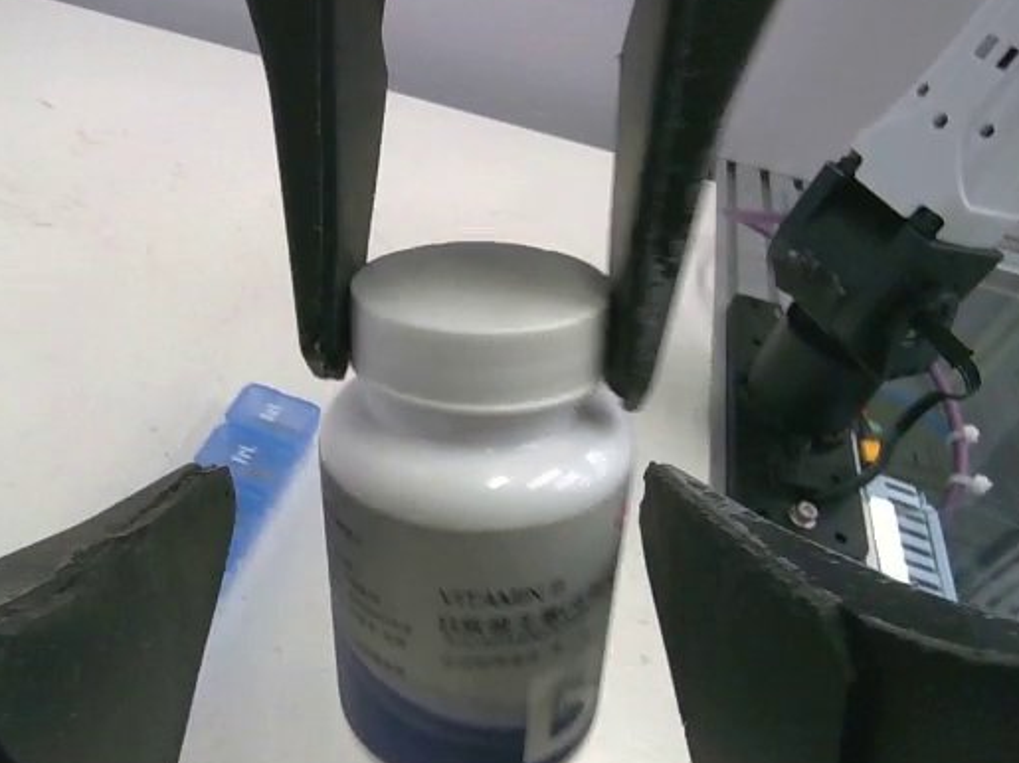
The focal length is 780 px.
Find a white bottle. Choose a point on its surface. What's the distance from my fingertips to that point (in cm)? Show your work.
Where the fingertips would meet: at (432, 483), depth: about 14.9 cm
White bottle: at (477, 441), depth: about 10.4 cm
Forward = object depth - fingertip depth = 10.4 - 14.9 = -4.5 cm
Right of the fingertips: about 0.6 cm
Down from the fingertips: about -1.1 cm
Straight-line distance = sqrt(forward^2 + right^2 + down^2) = sqrt((-4.5)^2 + 0.6^2 + (-1.1)^2) = 4.7 cm
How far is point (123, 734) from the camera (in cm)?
10.2
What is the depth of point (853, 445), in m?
0.433
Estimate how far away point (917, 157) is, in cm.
32.6
